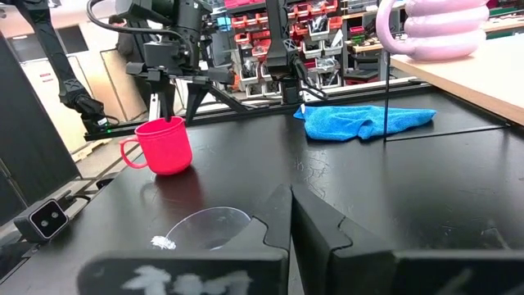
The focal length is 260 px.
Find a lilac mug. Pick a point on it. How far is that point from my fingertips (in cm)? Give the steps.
Where the fingertips would meet: at (288, 192), depth ≈ 10.9 cm
Lilac mug: at (444, 21), depth ≈ 29.7 cm
Ahead = object depth - fingertip depth = 29.7 - 10.9 = 18.8 cm
Right of the fingertips ≈ 19.7 cm
Down from the fingertips ≈ -16.2 cm
Straight-line distance = √(ahead² + right² + down²) = √(18.8² + 19.7² + (-16.2)²) = 31.7 cm
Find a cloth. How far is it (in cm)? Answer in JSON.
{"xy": [336, 123], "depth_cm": 54.0}
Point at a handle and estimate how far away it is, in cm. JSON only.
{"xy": [137, 166], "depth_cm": 49.8}
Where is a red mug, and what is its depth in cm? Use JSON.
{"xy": [160, 138], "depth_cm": 45.2}
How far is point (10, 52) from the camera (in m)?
2.284
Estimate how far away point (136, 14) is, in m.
0.388
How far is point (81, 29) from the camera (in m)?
3.595
